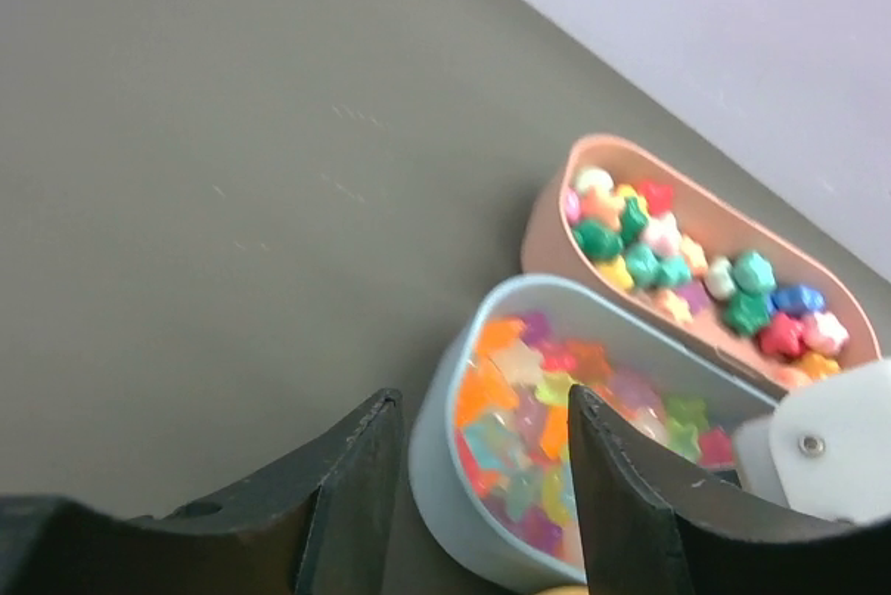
Find the distance between the pink tray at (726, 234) and the camera.
A) 57.9cm
B) 30.2cm
C) 15.8cm
=> B
What lateral correction lines the TCP up with the pink tray?
A) 12.8cm to the left
B) 12.8cm to the right
=> B
